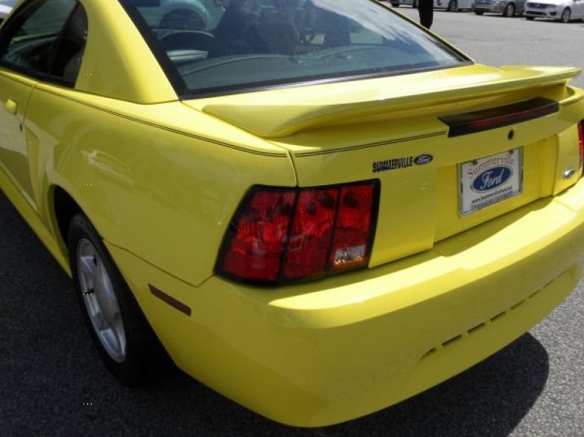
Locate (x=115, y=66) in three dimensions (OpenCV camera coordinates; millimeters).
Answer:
(-639, -553, 2199)

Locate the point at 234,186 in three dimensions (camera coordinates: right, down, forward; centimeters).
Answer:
(-16, -9, 163)

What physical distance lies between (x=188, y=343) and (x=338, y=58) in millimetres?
1286

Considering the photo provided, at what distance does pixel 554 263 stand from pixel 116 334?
5.50 feet

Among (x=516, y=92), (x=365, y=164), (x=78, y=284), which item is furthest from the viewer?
(x=78, y=284)

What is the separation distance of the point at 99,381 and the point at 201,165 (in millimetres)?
1236

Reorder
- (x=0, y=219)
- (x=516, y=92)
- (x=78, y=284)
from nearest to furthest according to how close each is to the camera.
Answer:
1. (x=516, y=92)
2. (x=78, y=284)
3. (x=0, y=219)

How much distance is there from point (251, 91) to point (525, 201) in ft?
3.49

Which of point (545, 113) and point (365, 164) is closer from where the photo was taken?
point (365, 164)

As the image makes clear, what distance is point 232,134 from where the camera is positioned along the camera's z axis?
174 centimetres

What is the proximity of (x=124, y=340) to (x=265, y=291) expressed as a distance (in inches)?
36.3

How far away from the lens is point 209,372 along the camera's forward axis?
188 cm

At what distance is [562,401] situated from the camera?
2.33 metres

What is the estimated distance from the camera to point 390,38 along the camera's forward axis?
2.75 m

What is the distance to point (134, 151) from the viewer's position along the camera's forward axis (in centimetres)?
194

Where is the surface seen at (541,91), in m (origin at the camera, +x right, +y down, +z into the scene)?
(0.92, -0.47, 2.18)

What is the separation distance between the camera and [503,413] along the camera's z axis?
2268 mm

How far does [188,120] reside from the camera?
1.87m

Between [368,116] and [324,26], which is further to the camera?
[324,26]

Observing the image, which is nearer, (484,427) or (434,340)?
(434,340)

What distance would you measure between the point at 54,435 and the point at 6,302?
3.61ft

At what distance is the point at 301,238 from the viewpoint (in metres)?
1.63

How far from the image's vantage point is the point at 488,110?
194 centimetres
